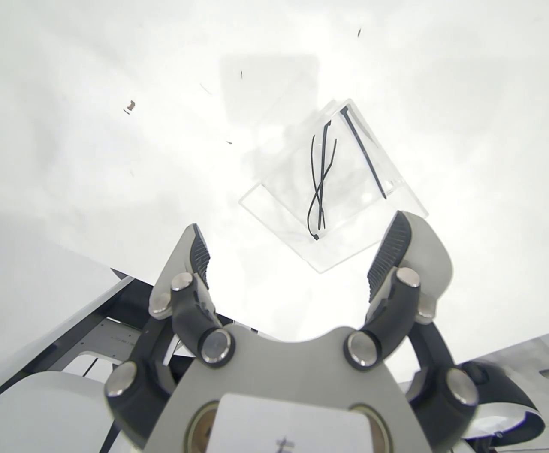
Q: How far is the point at (268, 247) away from the point at (361, 167), in cm? Answer in JSON.
A: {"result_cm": 12.5}
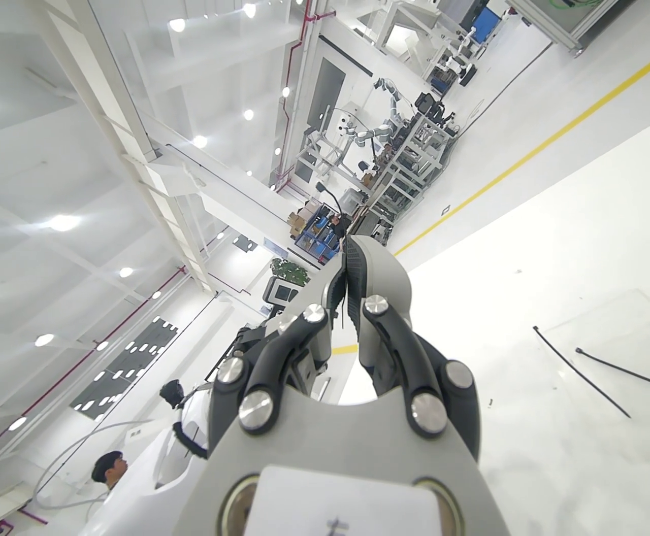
Q: How far is the point at (146, 368) away from the point at (98, 338), in cm? Answer in JSON.
A: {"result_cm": 124.3}
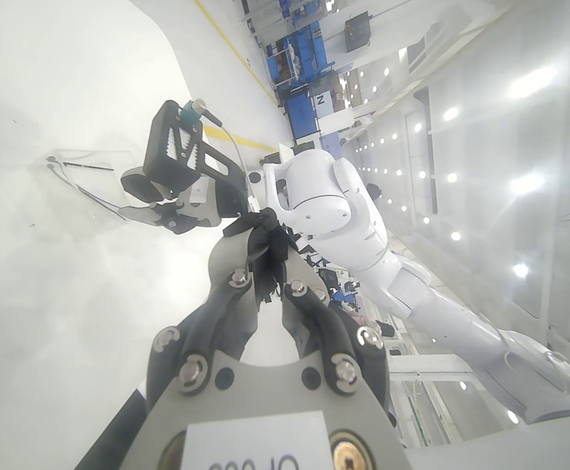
Q: How far is the point at (327, 12) away from the point at (364, 45), in cm? Answer in JSON.
A: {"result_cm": 102.8}
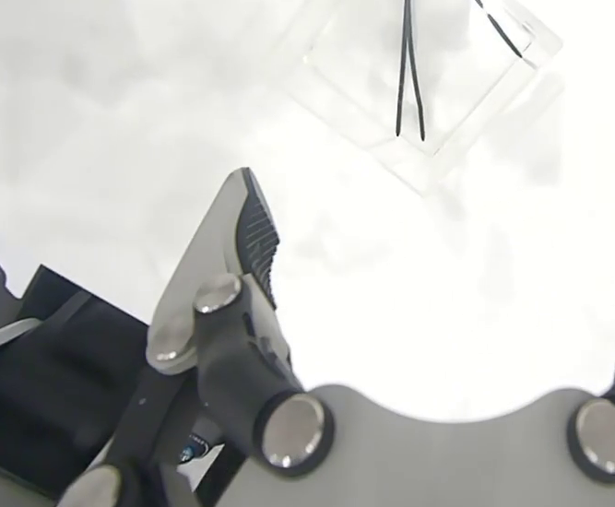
Q: How far is the point at (96, 373) away from the point at (52, 461), in cm? Answer in JSON.
A: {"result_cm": 10.2}
